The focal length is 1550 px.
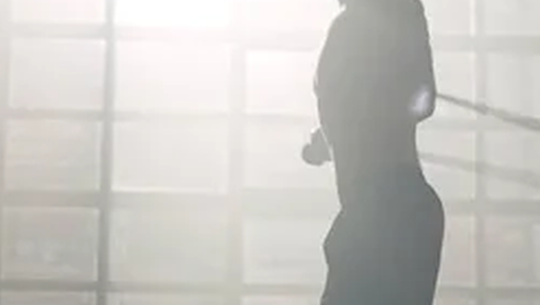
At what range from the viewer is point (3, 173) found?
8.56 metres

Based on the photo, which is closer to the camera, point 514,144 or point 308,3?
point 308,3

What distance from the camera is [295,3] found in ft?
28.8

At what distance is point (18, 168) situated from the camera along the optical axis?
345 inches

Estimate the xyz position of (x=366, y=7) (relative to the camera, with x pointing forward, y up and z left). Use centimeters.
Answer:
(379, 36, -24)

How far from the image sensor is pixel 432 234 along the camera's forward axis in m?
3.69

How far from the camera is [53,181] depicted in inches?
365

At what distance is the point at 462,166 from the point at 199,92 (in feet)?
5.02

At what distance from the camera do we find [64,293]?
858 centimetres

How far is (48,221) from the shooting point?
10.3 metres

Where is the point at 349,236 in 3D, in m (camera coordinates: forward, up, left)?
(3.63, -0.20, -0.19)

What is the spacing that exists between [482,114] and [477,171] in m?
0.33

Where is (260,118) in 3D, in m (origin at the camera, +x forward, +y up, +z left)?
(8.64, 0.19, 0.05)

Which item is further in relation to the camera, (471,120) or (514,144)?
(514,144)

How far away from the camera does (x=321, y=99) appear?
3782 millimetres

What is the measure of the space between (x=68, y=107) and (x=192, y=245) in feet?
3.92

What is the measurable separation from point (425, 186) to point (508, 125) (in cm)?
503

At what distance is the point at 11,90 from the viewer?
863 cm

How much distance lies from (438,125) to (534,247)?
8727mm

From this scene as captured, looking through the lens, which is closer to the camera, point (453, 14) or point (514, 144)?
point (453, 14)

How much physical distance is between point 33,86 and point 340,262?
5.31m
